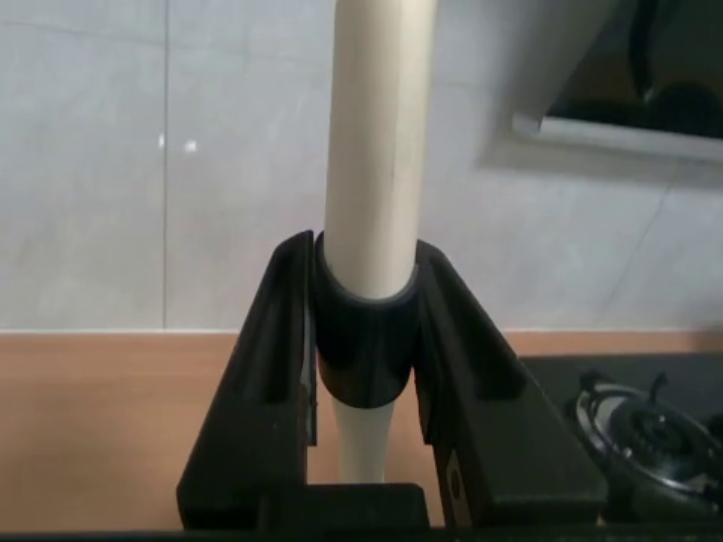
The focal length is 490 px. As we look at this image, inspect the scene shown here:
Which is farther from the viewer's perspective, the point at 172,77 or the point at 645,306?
the point at 645,306

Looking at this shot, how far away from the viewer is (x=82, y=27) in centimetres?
50.8

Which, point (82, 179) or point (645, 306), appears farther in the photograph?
point (645, 306)

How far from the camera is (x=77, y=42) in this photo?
51.4 cm

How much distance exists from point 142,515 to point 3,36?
0.521 metres

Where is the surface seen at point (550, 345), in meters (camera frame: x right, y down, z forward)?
(0.349, 0.138, 0.927)

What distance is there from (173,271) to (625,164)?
724 mm

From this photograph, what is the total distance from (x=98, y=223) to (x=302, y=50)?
350 millimetres

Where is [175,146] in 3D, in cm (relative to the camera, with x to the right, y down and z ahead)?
(-23.8, -15.9, 60.6)

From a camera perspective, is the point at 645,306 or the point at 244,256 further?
the point at 645,306

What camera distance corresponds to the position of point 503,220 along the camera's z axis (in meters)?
0.826

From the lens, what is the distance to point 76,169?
583 millimetres

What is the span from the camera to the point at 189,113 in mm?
589

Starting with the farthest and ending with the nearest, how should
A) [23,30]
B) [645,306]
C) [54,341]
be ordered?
[645,306] → [54,341] → [23,30]

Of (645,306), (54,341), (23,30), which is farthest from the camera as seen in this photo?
(645,306)

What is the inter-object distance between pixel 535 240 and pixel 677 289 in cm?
30.7

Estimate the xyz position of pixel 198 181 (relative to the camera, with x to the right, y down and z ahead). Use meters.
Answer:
(-0.219, -0.121, 0.639)

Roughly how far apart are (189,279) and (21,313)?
24.1 cm

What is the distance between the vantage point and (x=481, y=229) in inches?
32.43

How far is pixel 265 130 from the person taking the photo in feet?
2.065

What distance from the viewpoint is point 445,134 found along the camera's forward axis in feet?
2.329

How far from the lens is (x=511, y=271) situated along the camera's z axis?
894 millimetres

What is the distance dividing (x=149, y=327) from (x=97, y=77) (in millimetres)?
370
